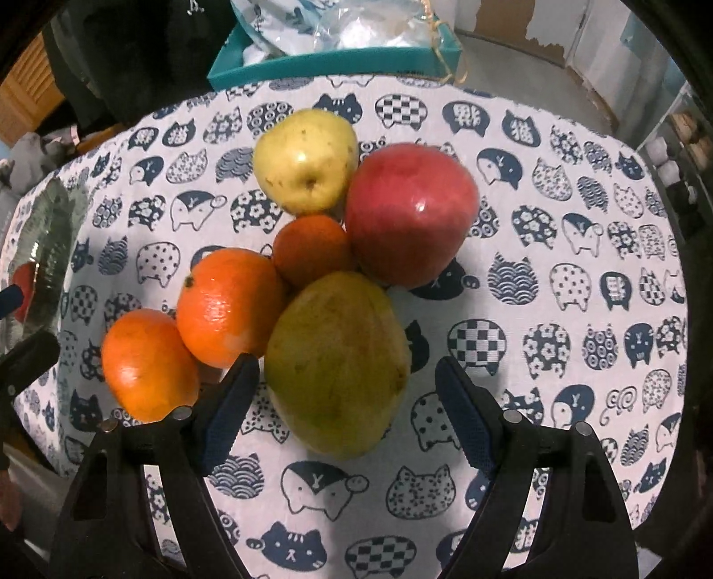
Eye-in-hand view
Prompt: What width must the gripper clear to close on the green pear at <337, 363>, in meters?
Response: 0.057 m

Prompt: The yellow pear at <308, 161> — depth, in meters?
Response: 0.121 m

Prompt: How far off is the green pear at <337, 363> from whoever took this picture, in meters?
Response: 0.090 m

Prompt: Measure how far the yellow pear at <308, 161> and the green pear at <337, 363> are from each other. (in meters)
Response: 0.093 m

